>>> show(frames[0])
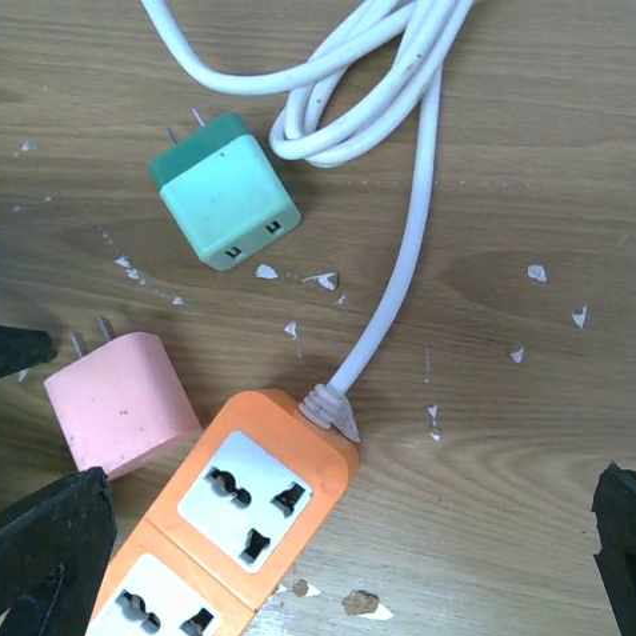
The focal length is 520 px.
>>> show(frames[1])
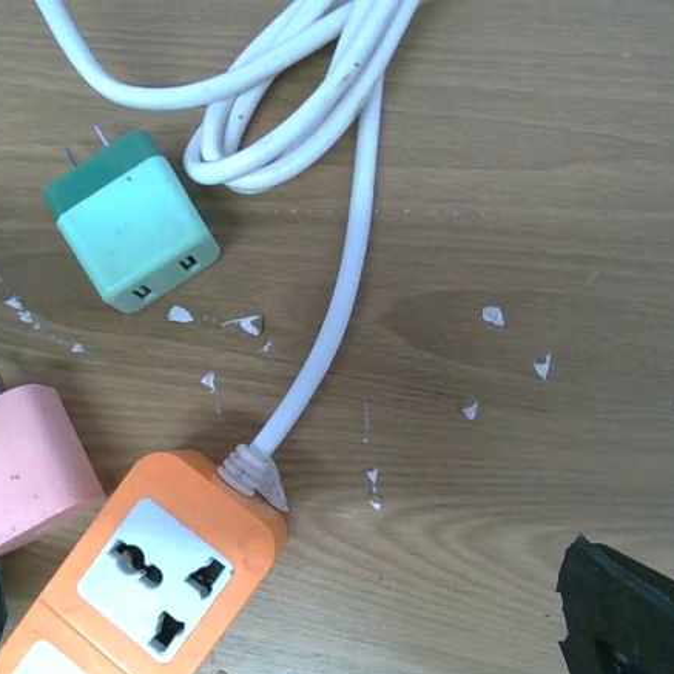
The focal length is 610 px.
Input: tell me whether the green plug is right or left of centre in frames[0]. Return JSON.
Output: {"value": "left"}
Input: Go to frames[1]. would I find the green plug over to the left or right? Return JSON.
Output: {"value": "left"}
